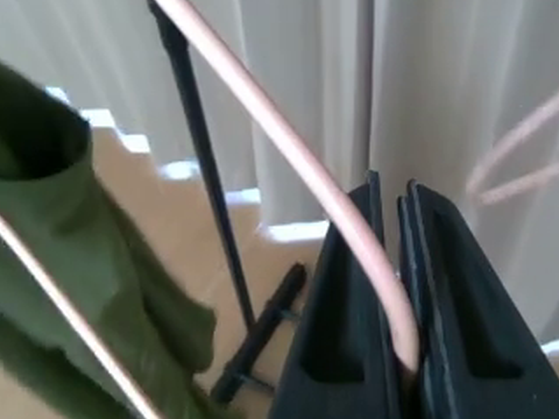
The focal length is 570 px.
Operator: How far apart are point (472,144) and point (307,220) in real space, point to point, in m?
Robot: 0.492
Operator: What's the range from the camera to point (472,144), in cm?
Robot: 82.6
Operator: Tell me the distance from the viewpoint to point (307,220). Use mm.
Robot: 1250
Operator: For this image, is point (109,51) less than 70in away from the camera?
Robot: Yes
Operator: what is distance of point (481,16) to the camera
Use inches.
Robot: 26.1
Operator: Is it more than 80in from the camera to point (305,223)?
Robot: No
